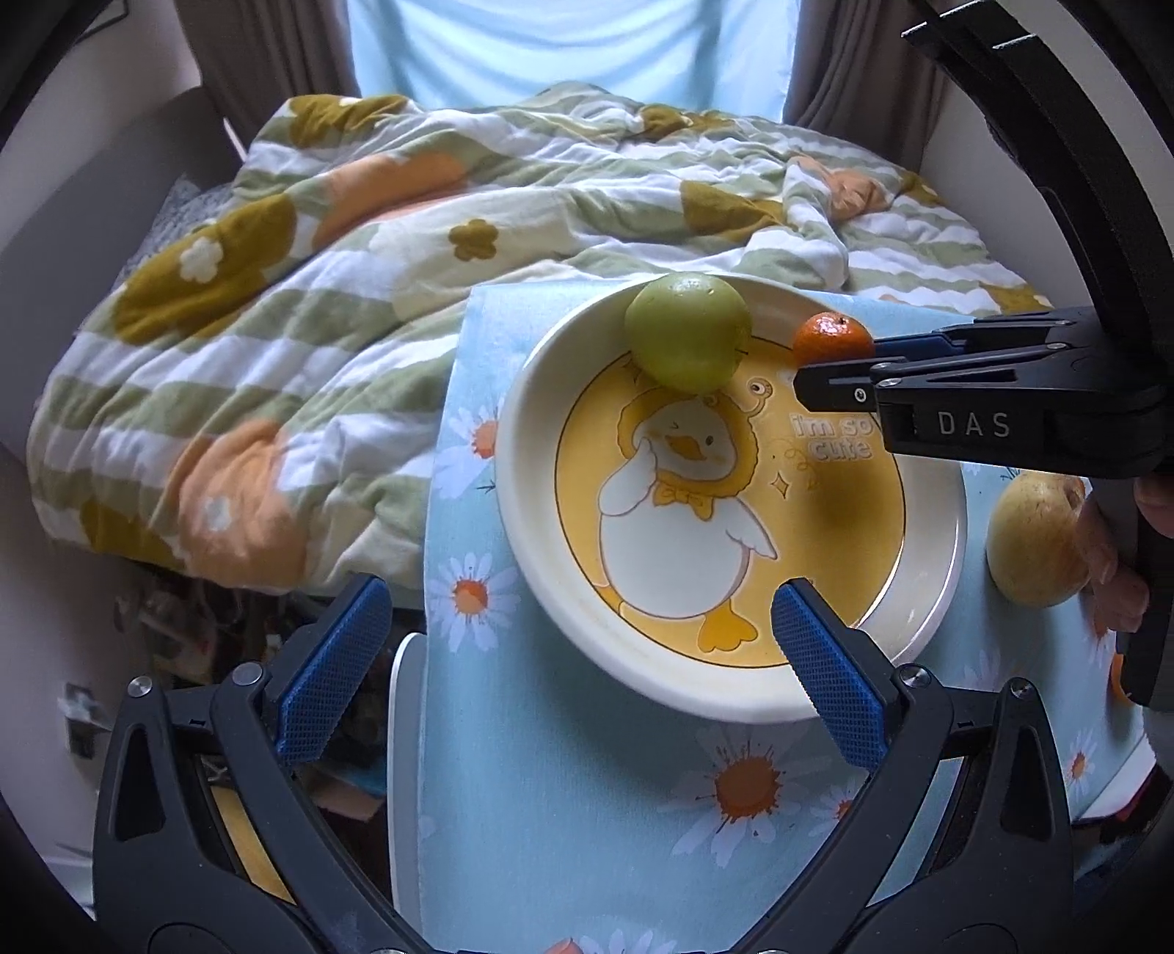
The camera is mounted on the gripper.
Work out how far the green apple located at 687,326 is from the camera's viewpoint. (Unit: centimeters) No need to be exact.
Approximately 17 cm.
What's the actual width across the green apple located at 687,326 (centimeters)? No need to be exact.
Probably around 5 cm.
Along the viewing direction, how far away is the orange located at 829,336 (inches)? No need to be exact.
6 in from the camera.
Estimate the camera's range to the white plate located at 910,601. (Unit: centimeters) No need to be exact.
Approximately 14 cm.
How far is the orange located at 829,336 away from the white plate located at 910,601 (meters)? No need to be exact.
Approximately 0.11 m.
